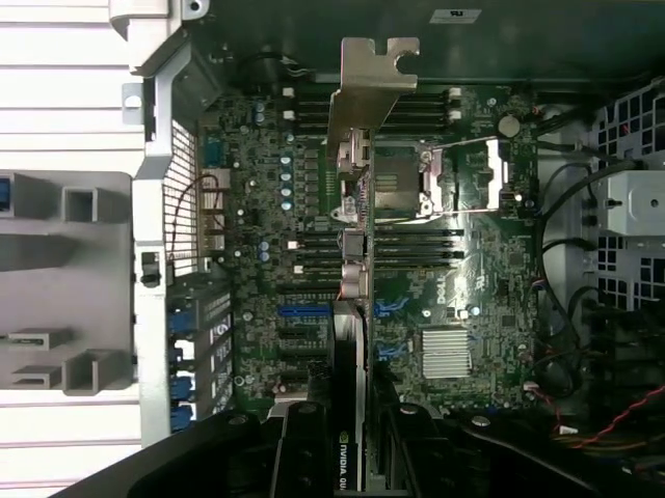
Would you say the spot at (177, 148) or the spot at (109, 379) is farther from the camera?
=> the spot at (109, 379)
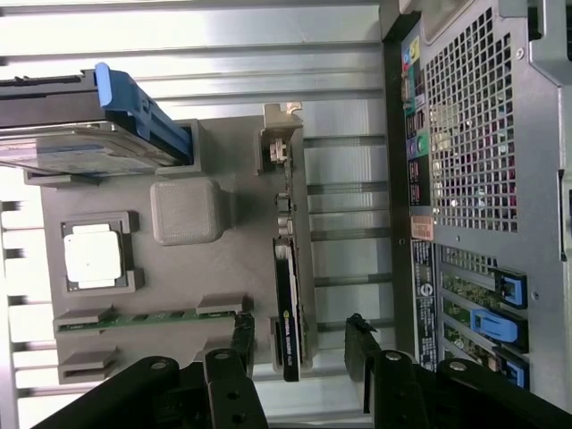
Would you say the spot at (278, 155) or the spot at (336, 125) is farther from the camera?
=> the spot at (336, 125)
